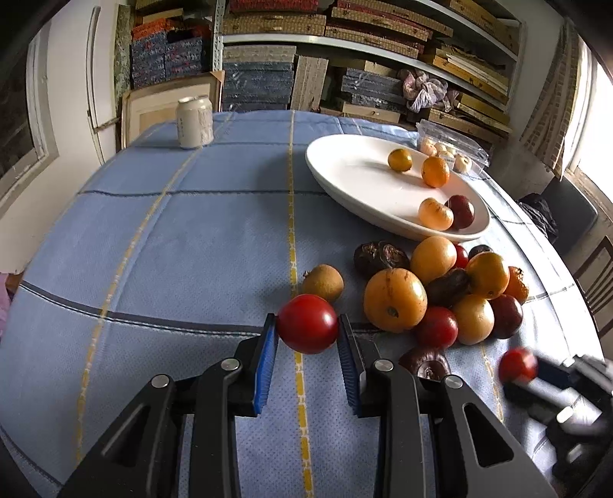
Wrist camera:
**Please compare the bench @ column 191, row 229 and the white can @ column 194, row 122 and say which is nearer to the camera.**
The bench.

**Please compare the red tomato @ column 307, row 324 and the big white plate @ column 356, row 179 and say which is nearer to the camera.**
The red tomato.

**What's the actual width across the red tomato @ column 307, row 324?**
Approx. 3.0 cm.

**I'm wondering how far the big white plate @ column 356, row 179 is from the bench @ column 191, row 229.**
Approx. 21.0 cm.

